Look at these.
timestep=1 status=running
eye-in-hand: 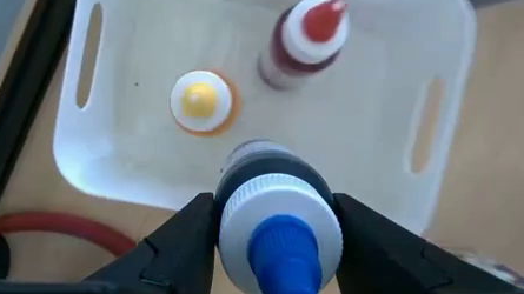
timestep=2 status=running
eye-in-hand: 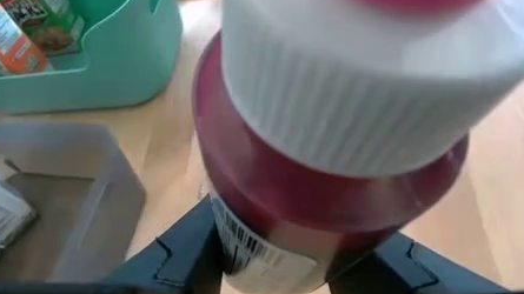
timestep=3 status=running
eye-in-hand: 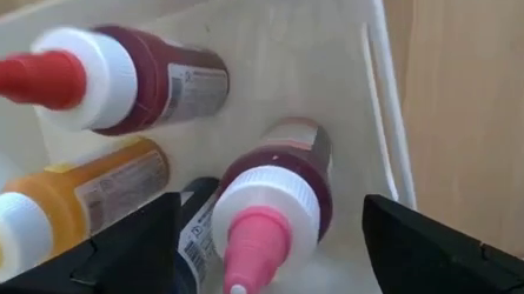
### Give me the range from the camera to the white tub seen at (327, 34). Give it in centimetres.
17.6

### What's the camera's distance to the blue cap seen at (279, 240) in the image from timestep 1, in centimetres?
7.5

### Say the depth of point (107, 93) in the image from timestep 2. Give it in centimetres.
38.5

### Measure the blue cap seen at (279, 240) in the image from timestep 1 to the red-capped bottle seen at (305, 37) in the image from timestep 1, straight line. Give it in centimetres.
11.4

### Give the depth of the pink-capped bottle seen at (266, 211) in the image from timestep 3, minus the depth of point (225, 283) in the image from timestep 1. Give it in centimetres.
-18.7

